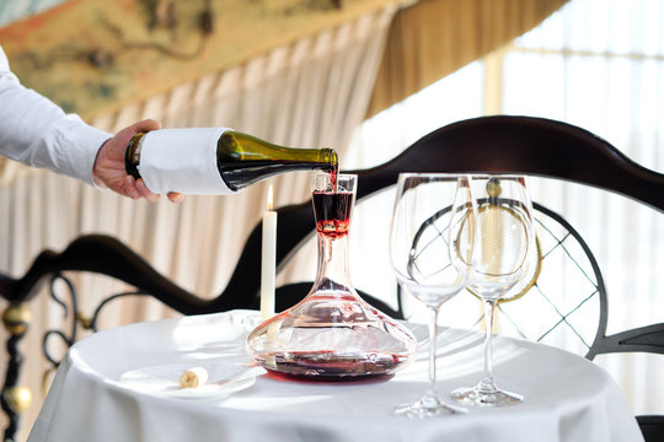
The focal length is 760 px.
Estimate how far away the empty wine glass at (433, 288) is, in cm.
74.1
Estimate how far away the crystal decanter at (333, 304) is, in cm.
90.2
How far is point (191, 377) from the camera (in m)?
0.83
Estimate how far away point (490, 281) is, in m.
0.78
